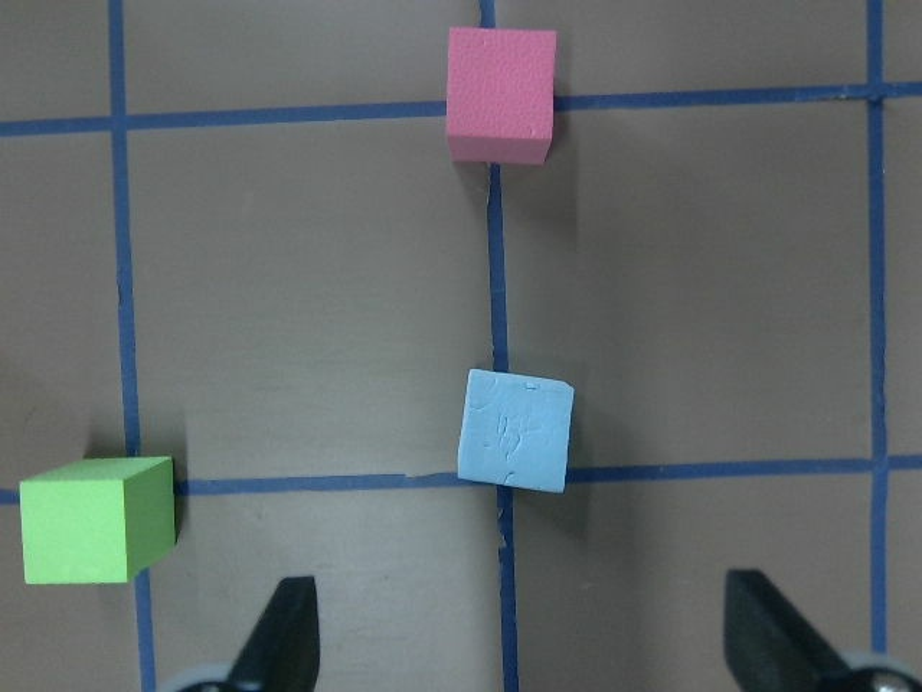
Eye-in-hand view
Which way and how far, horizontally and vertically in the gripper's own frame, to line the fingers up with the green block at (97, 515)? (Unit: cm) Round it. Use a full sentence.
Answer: The sideways and vertical offset from the gripper's axis to the green block at (97, 515) is 22 cm left and 6 cm down.
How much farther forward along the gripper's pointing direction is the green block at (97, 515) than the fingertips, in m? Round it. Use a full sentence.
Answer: Moving straight along its axis, the tool tip reaches the level of the green block at (97, 515) after 0.21 m.
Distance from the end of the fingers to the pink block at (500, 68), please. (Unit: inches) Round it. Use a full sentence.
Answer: The straight-line distance between the gripper tips and the pink block at (500, 68) is 12 in.
